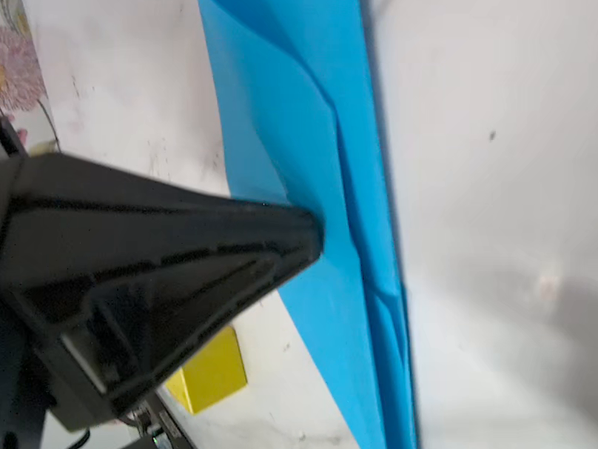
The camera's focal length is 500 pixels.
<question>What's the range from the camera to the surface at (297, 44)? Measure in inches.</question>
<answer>It's 5.2in away.</answer>
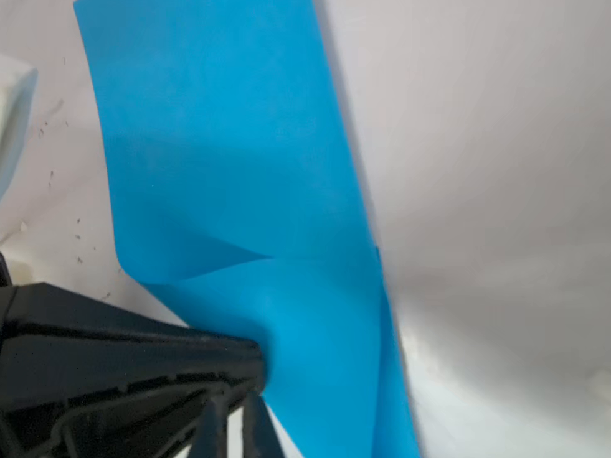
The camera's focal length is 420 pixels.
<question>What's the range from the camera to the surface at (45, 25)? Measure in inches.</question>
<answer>It's 6.2in away.</answer>
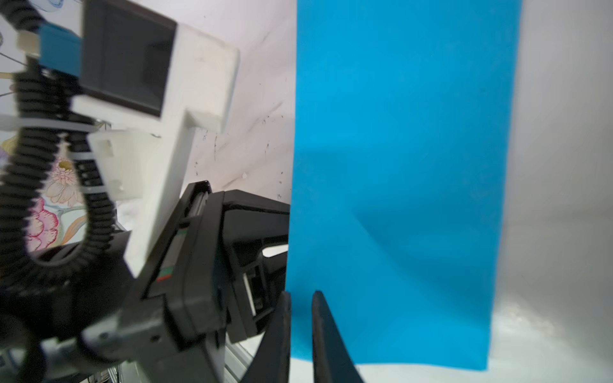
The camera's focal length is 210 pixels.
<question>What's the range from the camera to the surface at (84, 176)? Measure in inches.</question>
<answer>It's 3.4in away.</answer>
